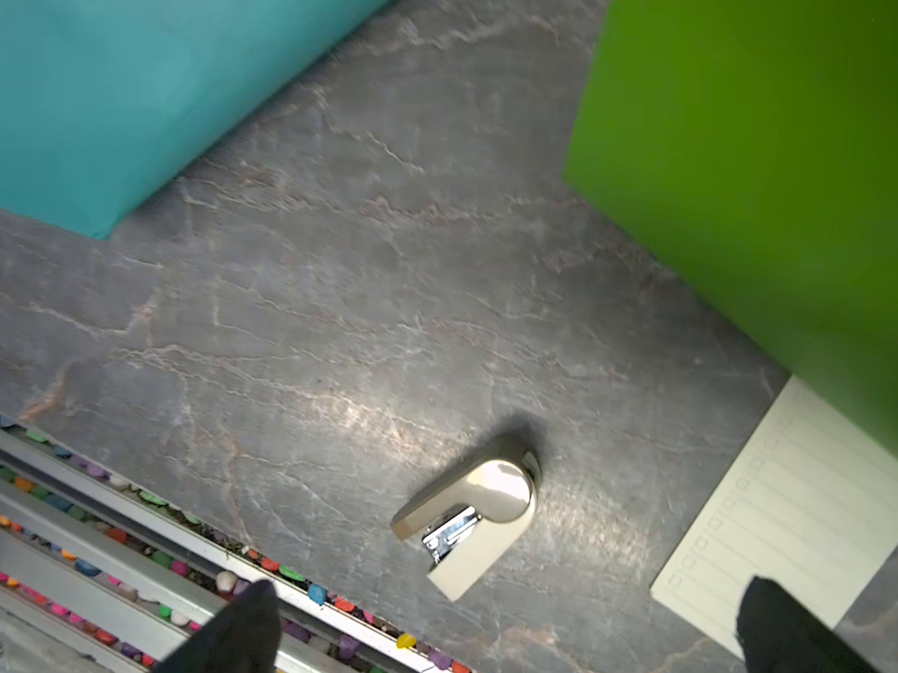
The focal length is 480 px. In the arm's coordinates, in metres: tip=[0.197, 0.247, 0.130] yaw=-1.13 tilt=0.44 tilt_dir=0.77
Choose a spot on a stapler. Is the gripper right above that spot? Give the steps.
Stapler: at (470, 514)
Spot straight below the gripper: (553, 446)
Offset right in the image ~ -0.033 m
Offset up in the image ~ -0.024 m
Image right, in the arm's axes = (cos(yaw), sin(yaw)) = (cos(-1.13), sin(-1.13)) = (0.427, -0.904)
Image up, in the arm's axes = (-sin(yaw), cos(yaw)) = (0.904, 0.427)
Move = offset right * image right + offset up * image up = -0.033 * (0.427, -0.904) + (-0.024) * (0.904, 0.427) = (-0.036, 0.020) m
Target = tip + move = (0.197, 0.247) + (-0.036, 0.020) = (0.161, 0.267) m
Length of the move = sqrt((-0.036)**2 + 0.020**2) = 0.041 m
Lined up (within 0.02 m)? 0.041 >= 0.02, so no
